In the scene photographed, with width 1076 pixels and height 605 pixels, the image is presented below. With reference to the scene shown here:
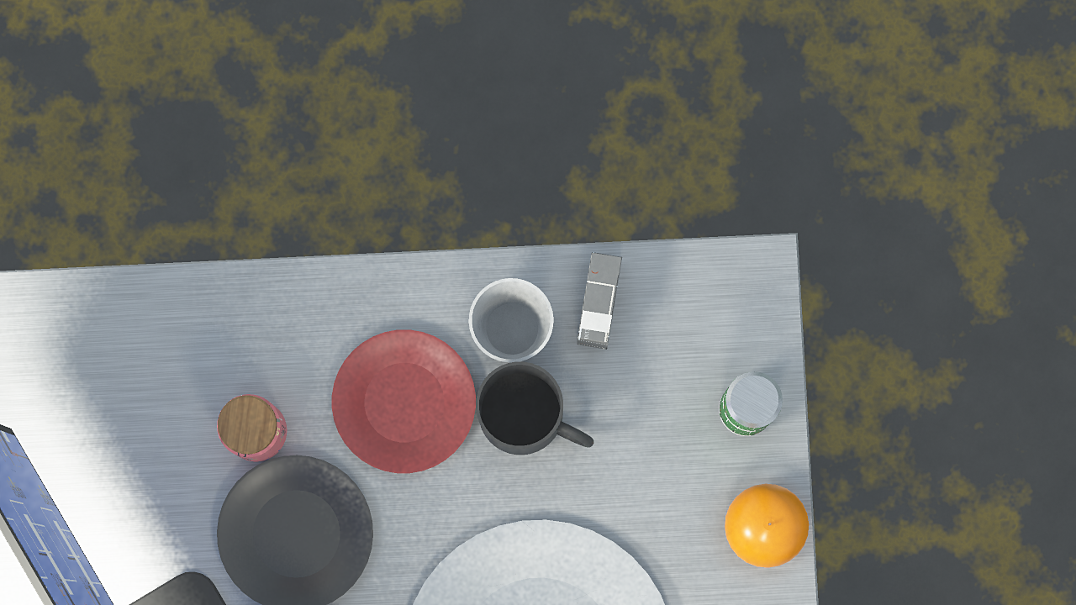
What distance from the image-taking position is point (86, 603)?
2821 mm

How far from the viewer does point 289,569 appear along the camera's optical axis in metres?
3.119

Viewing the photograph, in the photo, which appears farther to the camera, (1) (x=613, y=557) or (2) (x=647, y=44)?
(2) (x=647, y=44)

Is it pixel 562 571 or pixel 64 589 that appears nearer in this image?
pixel 64 589

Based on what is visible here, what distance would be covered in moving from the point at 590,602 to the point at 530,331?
0.271m

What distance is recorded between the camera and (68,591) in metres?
2.758

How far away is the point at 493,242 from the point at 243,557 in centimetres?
76.7

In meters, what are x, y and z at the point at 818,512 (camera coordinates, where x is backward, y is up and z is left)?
(-3.737, -0.244, -0.326)

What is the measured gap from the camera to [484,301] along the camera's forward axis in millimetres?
3086

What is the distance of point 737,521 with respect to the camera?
306.3 centimetres

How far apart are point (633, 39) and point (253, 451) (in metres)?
0.966

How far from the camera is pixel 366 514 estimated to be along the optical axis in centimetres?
310.8

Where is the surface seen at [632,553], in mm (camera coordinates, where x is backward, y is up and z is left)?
(-3123, -244, -92)

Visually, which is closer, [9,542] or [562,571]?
[9,542]

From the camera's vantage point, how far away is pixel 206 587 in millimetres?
3112

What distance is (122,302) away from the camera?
3.150m

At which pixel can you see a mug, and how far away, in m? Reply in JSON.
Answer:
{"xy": [524, 409], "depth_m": 3.134}

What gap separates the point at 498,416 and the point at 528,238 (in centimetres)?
66.5

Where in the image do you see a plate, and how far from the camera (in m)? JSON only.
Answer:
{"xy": [295, 532], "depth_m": 3.123}
